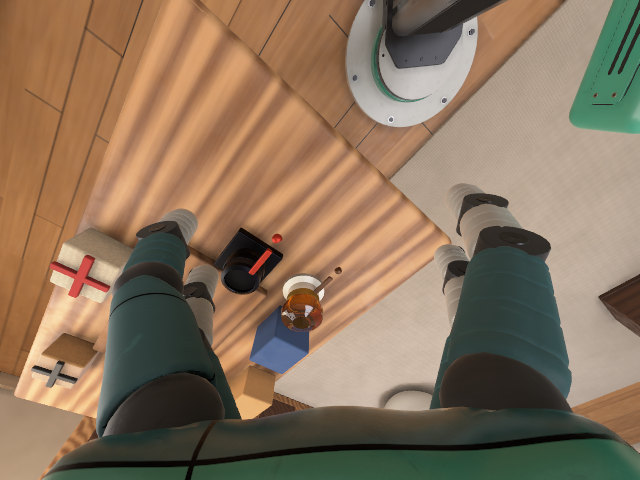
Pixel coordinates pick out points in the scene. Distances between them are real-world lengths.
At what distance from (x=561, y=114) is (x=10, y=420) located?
3.914 metres

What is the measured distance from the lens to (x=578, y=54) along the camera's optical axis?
908 millimetres

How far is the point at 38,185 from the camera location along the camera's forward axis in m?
1.141

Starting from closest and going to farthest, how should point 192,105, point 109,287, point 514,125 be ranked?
point 192,105 → point 109,287 → point 514,125

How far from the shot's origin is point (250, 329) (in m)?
0.598

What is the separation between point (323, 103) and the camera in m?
0.994

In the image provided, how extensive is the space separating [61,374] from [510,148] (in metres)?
1.735

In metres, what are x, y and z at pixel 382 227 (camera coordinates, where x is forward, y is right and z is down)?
(0.459, 0.121, -0.024)

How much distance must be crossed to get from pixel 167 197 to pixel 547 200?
5.374 feet

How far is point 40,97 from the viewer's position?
96.1cm

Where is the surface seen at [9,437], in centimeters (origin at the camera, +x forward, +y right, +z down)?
(172.7, -225.7, 143.5)

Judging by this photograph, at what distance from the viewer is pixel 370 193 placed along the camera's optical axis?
0.424 meters

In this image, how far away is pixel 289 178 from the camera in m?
0.407

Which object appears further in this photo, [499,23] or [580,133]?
[580,133]

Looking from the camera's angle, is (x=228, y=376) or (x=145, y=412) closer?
(x=145, y=412)

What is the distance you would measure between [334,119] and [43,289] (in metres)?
1.999

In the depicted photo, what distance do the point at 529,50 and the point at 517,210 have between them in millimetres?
697

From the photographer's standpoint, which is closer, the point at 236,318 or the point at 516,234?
the point at 516,234

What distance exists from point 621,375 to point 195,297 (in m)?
3.489

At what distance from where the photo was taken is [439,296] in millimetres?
1533

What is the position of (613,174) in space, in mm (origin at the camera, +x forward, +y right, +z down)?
(1150, 1420, -317)

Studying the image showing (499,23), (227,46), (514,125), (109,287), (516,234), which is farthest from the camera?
(514,125)

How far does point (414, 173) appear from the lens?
1.126 metres
